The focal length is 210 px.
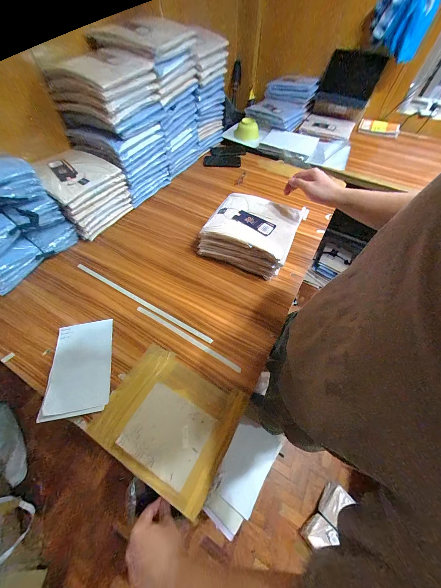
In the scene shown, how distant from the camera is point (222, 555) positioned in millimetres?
896

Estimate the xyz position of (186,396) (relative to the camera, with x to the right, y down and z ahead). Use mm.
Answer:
(-76, 227, 463)

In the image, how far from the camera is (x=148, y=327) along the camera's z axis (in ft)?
1.796

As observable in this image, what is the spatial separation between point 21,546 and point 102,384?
3.159ft

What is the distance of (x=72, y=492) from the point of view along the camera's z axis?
3.298 feet

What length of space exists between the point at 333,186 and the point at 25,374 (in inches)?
34.02

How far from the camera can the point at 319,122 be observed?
3.774ft

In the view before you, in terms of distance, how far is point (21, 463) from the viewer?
3.238 feet

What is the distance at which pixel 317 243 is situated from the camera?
72.7cm

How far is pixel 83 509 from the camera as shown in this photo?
3.222ft

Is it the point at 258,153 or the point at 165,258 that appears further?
the point at 258,153

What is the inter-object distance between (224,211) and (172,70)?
0.521 meters

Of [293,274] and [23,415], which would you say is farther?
[23,415]

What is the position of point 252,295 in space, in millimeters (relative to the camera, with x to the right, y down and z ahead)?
(95, 5, 612)

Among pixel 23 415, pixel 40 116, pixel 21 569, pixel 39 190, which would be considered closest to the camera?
pixel 39 190

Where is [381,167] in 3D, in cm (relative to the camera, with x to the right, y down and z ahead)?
(91.7, -72.0, 119.0)

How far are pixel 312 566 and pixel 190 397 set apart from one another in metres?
0.294

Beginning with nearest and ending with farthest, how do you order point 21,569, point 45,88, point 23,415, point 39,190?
point 39,190 < point 45,88 < point 21,569 < point 23,415

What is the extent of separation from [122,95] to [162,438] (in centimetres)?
90.8

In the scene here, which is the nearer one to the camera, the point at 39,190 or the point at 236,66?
the point at 39,190

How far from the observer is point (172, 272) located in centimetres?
64.9

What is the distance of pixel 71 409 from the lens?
43.2cm

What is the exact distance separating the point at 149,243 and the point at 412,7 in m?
1.395
